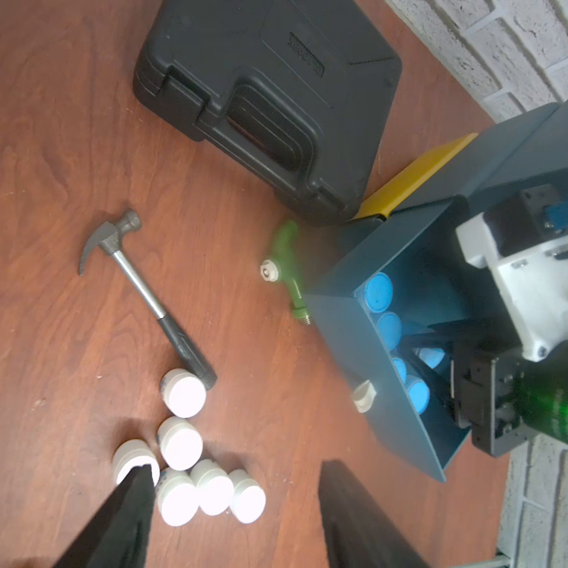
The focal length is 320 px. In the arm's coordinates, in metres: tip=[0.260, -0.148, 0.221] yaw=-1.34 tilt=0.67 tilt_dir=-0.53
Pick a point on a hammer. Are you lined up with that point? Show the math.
Hammer: at (137, 285)
Spot straight below the gripper: (126, 352)
Gap right in the image: about 0.008 m
Gap up in the image: about 0.056 m
Image right, in the arm's axes = (cos(yaw), sin(yaw)) = (cos(-1.34), sin(-1.34)) = (0.229, -0.973)
Image up, in the arm's axes = (-sin(yaw), cos(yaw)) = (0.973, 0.229)
Move = gap right * image right + gap up * image up = 0.008 * (0.229, -0.973) + 0.056 * (0.973, 0.229) = (0.056, 0.005) m
New position = tip + move = (0.260, -0.148) + (0.056, 0.005) = (0.316, -0.143) m
Distance to move = sqrt(0.056^2 + 0.005^2) = 0.056 m
Lined up (within 0.02 m)? 0.056 >= 0.02, so no
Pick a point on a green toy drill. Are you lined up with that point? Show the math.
Green toy drill: at (287, 265)
Spot straight below the gripper: (126, 352)
Gap right in the image: about 0.157 m
Gap up in the image: about 0.075 m
Image right, in the arm's axes = (cos(yaw), sin(yaw)) = (cos(-1.34), sin(-1.34)) = (0.229, -0.973)
Image up, in the arm's axes = (-sin(yaw), cos(yaw)) = (0.973, 0.229)
Move = gap right * image right + gap up * image up = 0.157 * (0.229, -0.973) + 0.075 * (0.973, 0.229) = (0.109, -0.136) m
New position = tip + move = (0.260, -0.148) + (0.109, -0.136) = (0.369, -0.284) m
Distance to move = sqrt(0.109^2 + (-0.136)^2) = 0.174 m
Lined up (within 0.02 m)? 0.174 >= 0.02, so no
